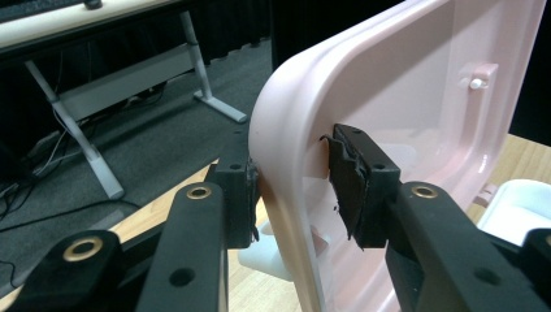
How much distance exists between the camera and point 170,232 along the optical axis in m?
0.062

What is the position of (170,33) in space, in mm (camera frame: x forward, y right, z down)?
(1737, -649, -763)

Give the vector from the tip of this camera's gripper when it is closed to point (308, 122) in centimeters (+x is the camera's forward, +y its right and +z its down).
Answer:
(-2.6, 0.5, -0.5)

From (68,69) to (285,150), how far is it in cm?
175.0

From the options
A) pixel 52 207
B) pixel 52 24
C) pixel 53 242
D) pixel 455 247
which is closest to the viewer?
pixel 455 247

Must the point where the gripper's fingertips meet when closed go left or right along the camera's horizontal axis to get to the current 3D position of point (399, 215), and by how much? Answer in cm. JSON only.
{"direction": "right", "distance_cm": 2.8}

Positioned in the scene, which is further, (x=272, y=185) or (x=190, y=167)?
(x=190, y=167)

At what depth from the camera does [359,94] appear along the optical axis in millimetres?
151

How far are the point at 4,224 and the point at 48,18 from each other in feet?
3.153

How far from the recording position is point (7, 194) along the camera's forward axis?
1.376 meters

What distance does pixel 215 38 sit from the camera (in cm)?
224.8

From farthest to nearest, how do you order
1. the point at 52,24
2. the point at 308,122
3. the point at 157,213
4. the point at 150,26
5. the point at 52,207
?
the point at 150,26 > the point at 52,207 > the point at 52,24 > the point at 157,213 > the point at 308,122

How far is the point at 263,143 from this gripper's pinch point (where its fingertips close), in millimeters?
18

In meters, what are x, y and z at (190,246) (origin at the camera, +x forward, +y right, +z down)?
(0.058, -0.018, 0.019)

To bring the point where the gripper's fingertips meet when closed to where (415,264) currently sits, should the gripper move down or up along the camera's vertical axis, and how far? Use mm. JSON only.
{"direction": "down", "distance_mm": 32}

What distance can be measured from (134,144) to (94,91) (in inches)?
13.64

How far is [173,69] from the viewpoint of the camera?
166.9cm

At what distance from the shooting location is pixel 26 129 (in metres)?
1.541

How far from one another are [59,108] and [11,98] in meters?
0.381

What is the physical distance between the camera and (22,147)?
60.86 inches

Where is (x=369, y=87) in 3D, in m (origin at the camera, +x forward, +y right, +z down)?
(0.156, 0.052, -0.038)

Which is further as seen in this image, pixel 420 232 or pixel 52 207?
pixel 52 207

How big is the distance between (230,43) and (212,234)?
8.300ft

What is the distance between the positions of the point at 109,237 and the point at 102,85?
1648 mm

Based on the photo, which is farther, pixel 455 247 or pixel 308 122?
pixel 308 122

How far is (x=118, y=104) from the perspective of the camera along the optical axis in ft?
6.125

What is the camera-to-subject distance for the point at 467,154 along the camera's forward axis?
0.262 meters
